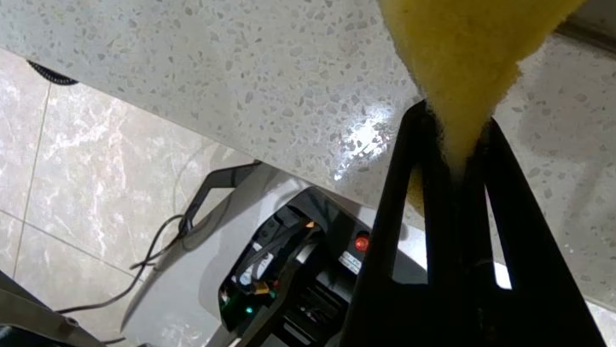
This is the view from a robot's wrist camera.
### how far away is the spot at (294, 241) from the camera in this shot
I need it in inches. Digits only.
40.9

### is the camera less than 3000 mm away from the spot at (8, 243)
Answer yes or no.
Yes.

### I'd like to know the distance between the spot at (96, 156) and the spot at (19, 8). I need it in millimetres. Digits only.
1198

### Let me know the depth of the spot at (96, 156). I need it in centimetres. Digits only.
145.0

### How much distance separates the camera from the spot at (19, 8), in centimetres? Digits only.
30.9

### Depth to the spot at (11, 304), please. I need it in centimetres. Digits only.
40.2

